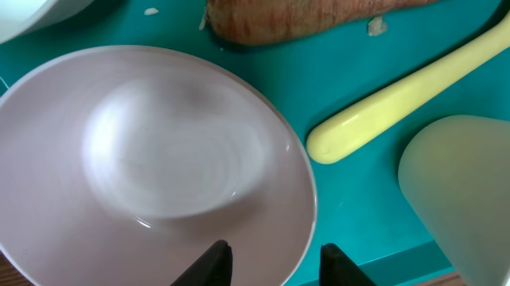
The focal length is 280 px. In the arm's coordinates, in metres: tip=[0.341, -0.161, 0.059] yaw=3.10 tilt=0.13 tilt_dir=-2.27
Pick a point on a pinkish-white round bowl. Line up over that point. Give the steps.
Pinkish-white round bowl: at (156, 166)
Going straight down, the gripper lands at: (268, 195)
Gap right in the picture ≈ -0.054 m
Gap up in the picture ≈ 0.013 m
Picture right, in the arm's axes = (cos(yaw), sin(yaw)) = (cos(3.10), sin(3.10)) = (-0.999, 0.042)
Picture up, in the arm's axes = (-sin(yaw), cos(yaw)) = (-0.042, -0.999)
Move = gap right × picture right + gap up × picture up = -0.054 × (-0.999, 0.042) + 0.013 × (-0.042, -0.999) = (0.053, -0.015) m
New position = tip + move = (0.341, -0.161) + (0.053, -0.015) = (0.394, -0.176) m
Length of the move = √(0.053² + (-0.015)²) = 0.055 m
Lined up before the move (within 0.02 m)? 0.055 ≥ 0.02, so no
